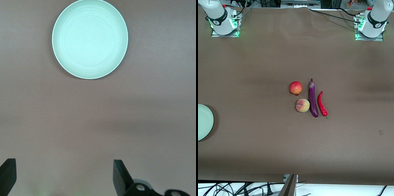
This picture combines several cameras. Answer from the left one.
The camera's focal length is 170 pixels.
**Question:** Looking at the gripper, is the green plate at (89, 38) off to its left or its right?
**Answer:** right

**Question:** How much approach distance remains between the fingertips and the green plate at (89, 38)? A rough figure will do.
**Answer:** 37 cm

